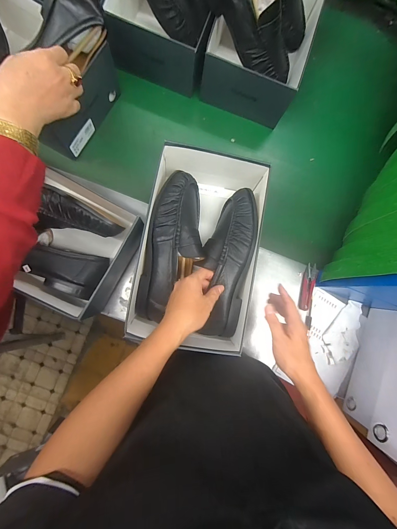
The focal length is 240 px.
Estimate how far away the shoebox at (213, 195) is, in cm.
47.2
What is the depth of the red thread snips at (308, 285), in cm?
53.4
